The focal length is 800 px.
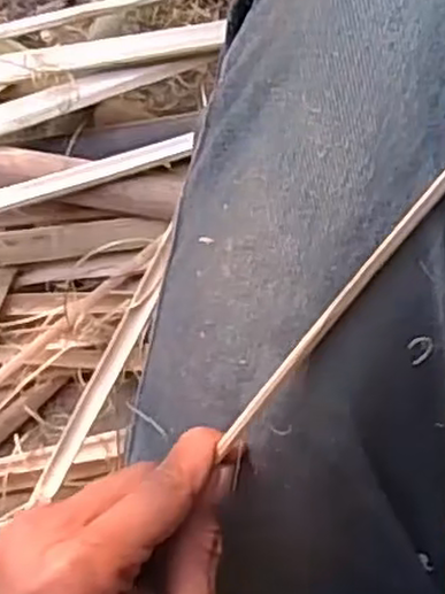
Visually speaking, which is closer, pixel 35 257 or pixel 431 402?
pixel 431 402

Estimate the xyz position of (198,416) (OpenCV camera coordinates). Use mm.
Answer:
(-10, 48, 325)

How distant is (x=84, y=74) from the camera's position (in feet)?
2.38

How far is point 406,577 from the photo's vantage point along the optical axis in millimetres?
392

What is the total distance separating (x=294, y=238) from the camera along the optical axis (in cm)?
28.6

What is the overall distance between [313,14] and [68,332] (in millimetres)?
506

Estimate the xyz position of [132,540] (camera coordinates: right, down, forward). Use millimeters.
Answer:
(-30, 82, 272)

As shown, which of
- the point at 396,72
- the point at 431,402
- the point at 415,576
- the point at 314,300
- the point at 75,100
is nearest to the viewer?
the point at 396,72

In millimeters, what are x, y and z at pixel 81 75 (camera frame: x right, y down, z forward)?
(-128, -202, 724)

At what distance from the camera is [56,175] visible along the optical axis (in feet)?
2.28

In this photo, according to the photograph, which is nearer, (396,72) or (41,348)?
(396,72)

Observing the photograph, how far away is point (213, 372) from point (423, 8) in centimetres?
15.5

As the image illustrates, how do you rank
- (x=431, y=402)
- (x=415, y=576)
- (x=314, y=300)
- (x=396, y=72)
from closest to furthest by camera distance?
(x=396, y=72) → (x=314, y=300) → (x=431, y=402) → (x=415, y=576)

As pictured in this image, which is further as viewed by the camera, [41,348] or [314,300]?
[41,348]

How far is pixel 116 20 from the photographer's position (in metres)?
0.77

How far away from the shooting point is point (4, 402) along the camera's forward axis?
75.9 cm

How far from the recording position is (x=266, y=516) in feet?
1.12

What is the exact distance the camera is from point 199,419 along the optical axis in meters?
0.32

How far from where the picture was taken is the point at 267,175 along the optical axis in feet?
0.94

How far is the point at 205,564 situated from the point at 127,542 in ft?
0.13

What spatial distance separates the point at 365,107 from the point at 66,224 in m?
0.51

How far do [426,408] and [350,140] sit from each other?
123 mm
